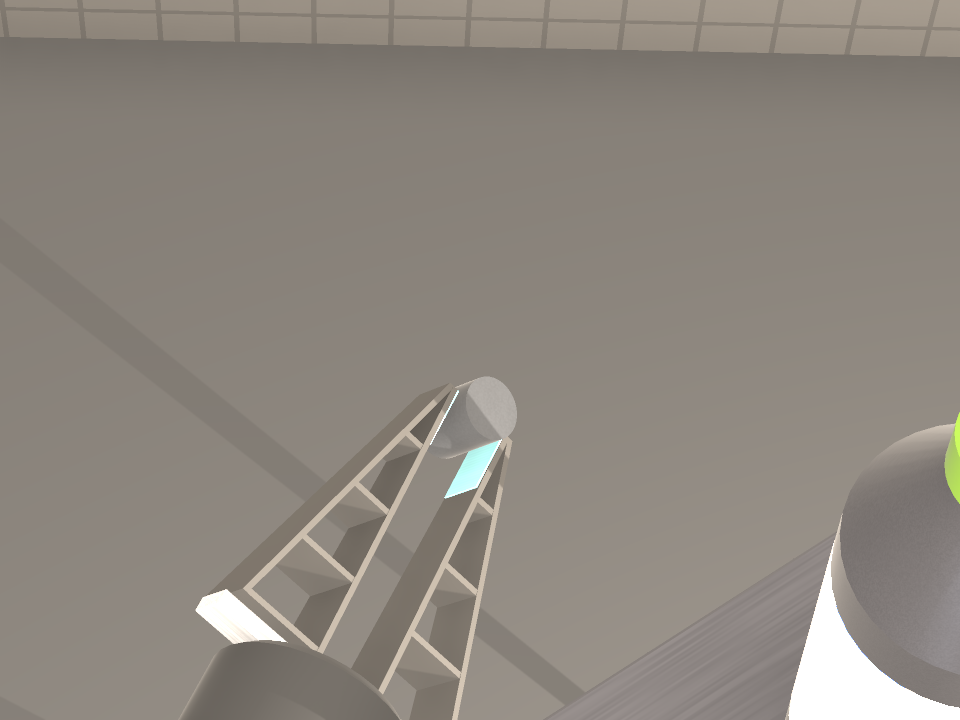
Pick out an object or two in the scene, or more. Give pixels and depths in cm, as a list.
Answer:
- cylinder (475, 418): 100.0 cm

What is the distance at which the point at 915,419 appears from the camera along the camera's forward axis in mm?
1155

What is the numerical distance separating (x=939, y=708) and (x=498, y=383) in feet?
1.071

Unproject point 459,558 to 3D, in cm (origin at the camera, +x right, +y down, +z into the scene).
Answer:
(-0.7, 6.3, 100.4)

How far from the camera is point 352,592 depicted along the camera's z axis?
0.954 metres

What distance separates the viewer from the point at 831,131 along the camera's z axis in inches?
48.18

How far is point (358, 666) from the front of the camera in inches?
38.29

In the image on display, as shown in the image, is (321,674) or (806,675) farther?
(321,674)

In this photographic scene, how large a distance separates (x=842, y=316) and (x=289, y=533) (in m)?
0.304

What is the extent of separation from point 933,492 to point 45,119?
1.974 ft

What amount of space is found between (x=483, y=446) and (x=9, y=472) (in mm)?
203

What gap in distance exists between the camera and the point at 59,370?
1152 mm

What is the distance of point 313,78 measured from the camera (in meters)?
1.228

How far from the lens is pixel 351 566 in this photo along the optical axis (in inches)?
37.97

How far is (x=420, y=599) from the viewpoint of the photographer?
97.3 centimetres

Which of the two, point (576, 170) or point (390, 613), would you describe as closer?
point (390, 613)

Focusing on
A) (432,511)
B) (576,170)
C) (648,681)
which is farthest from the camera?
(576,170)

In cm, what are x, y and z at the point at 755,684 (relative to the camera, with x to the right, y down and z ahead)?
(7.1, 8.3, 80.9)
